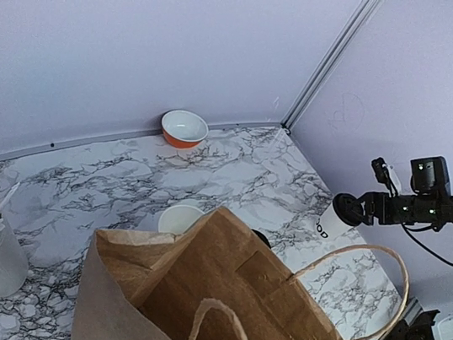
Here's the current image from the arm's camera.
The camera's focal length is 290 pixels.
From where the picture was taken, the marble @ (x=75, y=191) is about 50.3 centimeters away.
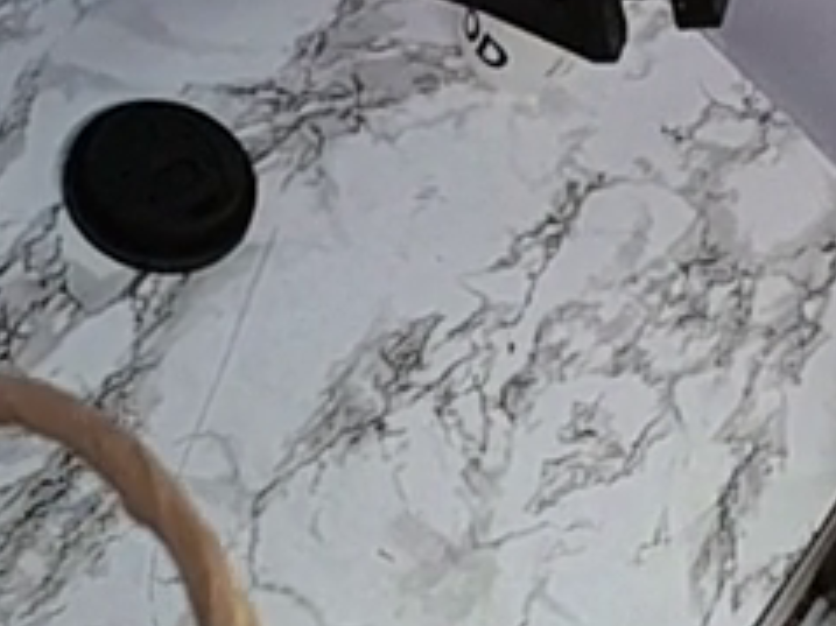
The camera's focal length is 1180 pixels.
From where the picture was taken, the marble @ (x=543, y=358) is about 55.1 centimeters away.
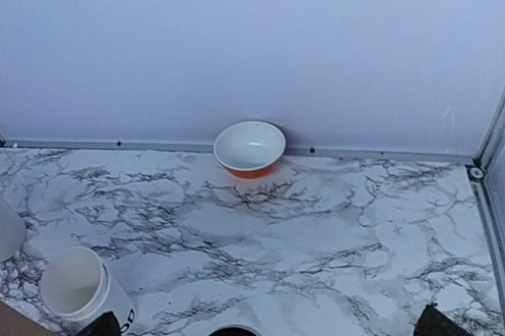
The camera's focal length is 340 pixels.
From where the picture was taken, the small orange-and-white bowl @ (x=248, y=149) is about 58.9 centimeters away.
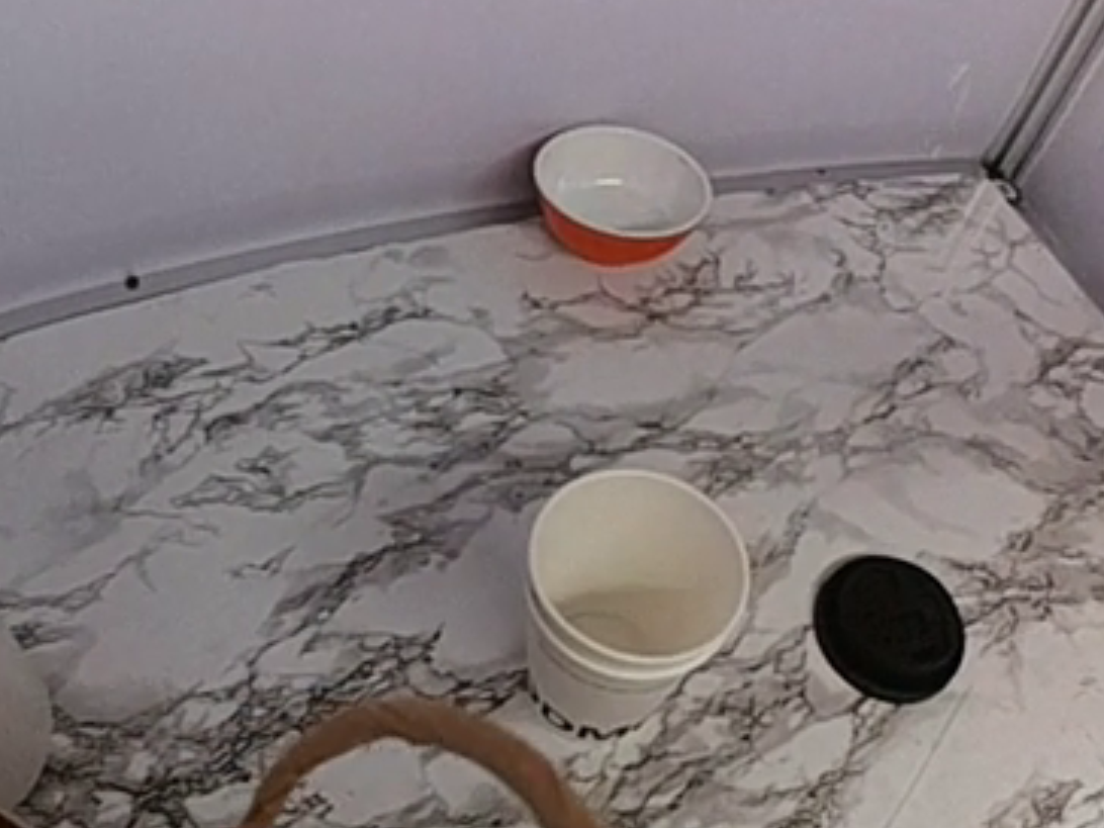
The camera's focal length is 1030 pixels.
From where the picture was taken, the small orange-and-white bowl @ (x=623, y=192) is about 67.5 centimeters away.
